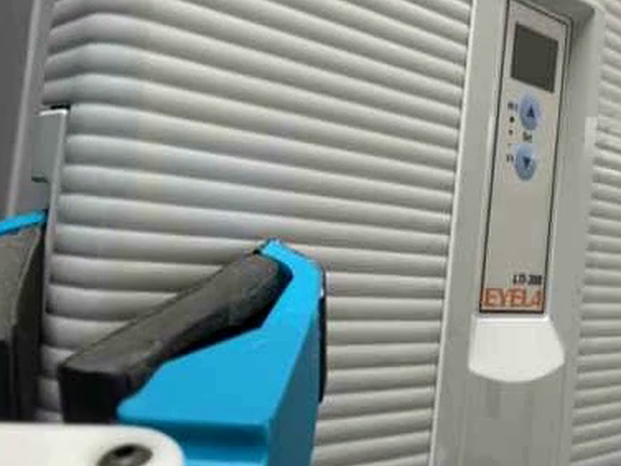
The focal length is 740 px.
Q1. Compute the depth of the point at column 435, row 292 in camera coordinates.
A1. About 23.8 centimetres

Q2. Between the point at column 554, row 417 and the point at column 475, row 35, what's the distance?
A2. About 14.4 centimetres

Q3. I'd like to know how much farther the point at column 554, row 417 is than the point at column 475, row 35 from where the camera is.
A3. About 3.8 centimetres

